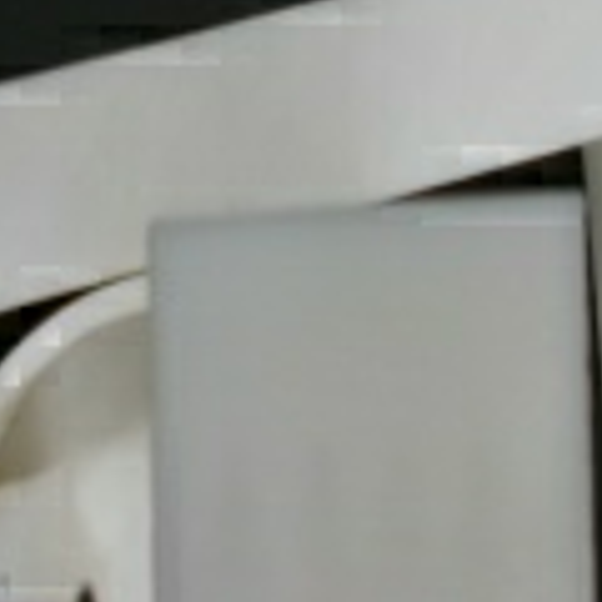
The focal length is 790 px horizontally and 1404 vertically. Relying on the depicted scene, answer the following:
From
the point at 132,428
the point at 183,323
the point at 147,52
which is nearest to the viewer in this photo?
the point at 183,323

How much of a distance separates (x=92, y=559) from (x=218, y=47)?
0.061 metres

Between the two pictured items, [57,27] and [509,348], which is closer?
[509,348]

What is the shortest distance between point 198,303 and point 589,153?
0.119 metres

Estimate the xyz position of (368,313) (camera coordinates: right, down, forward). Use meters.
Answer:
(0.005, 0.001, 0.062)

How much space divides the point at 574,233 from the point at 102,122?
0.282 ft

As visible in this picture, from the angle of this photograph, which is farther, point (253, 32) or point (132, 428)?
point (132, 428)

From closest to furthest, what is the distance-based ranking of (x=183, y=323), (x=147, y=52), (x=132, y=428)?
(x=183, y=323) → (x=147, y=52) → (x=132, y=428)

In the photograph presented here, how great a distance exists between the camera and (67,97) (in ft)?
0.420

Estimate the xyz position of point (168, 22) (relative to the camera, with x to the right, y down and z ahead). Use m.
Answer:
(-0.027, -0.032, 0.160)

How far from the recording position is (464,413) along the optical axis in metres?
0.063

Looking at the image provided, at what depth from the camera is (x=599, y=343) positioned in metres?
0.165

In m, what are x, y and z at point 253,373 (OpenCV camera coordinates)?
(-0.004, 0.003, 0.062)

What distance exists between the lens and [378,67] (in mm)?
131

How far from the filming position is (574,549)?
0.207 ft

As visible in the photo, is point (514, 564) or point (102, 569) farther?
point (102, 569)

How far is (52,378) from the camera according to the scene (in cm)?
14.3

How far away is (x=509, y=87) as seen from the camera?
133mm

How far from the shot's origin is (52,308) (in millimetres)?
143

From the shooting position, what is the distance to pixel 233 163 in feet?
0.426
